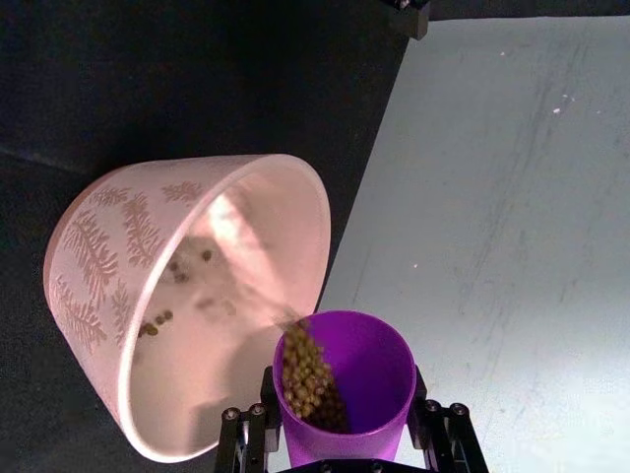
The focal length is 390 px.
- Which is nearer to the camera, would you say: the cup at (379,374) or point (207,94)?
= cup at (379,374)
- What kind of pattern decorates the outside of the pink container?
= leafy, fern-like branches
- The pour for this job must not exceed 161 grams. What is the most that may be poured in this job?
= 161 grams
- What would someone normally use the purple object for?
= holding drinks
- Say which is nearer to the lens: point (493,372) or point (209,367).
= point (209,367)
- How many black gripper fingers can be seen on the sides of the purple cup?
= There are two black gripper fingers.
